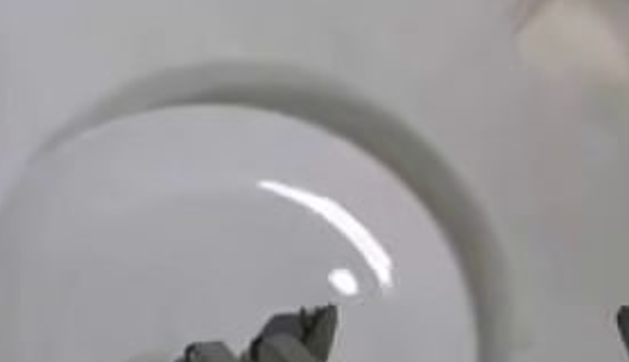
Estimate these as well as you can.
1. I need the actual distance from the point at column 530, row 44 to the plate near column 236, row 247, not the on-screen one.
25.8 cm
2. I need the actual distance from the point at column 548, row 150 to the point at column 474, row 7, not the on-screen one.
10.1 cm
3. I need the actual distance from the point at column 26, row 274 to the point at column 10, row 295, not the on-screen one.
1.6 cm
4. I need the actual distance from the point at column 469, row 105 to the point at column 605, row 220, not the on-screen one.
11.7 cm
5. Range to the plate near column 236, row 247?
47.3 cm
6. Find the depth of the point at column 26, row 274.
47.7 cm
